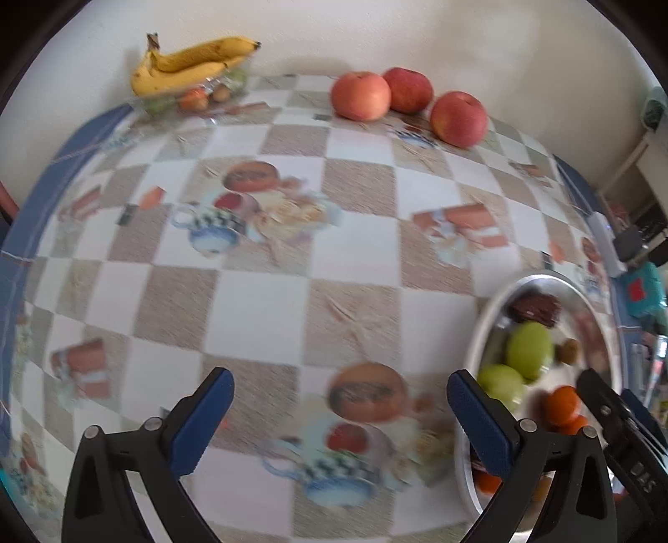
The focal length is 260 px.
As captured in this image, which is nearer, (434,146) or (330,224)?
(330,224)

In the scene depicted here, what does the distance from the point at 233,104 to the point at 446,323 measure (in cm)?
36.2

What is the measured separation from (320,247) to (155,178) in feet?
0.63

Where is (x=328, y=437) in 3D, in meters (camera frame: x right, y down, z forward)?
(-0.006, 0.085, 0.135)

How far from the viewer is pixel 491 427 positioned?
0.215ft

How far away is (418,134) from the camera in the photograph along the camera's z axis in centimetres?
25.5

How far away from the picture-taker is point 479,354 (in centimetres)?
13.3

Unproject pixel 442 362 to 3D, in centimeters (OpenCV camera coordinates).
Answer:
(7.1, 4.7, 16.1)

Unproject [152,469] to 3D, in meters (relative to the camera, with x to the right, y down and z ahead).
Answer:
(-0.048, 0.045, 0.041)

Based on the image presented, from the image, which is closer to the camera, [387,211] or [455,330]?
[455,330]

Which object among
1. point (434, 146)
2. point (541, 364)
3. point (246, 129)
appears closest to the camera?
point (541, 364)

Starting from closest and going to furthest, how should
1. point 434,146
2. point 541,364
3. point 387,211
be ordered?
point 541,364, point 387,211, point 434,146

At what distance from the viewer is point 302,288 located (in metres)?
0.17

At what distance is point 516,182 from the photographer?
0.24 metres

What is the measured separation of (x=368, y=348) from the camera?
0.16 meters

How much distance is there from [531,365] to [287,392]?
16.3 centimetres

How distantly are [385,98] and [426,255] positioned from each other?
0.19m

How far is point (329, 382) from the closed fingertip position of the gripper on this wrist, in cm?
2.7

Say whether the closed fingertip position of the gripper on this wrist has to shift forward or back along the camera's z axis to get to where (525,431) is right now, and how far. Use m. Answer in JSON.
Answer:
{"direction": "back", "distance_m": 0.073}

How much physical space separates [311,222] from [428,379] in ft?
0.46

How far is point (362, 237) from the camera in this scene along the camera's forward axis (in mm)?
188

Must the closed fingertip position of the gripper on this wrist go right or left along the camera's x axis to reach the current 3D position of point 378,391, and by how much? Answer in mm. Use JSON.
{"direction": "right", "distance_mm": 25}

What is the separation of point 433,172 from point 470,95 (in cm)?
14.2

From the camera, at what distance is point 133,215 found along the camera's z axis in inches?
6.90

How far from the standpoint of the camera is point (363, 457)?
0.13 m

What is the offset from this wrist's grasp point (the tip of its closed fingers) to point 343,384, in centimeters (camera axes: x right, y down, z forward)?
(0.4, 2.1, 1.9)

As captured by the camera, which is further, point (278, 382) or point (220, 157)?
point (220, 157)
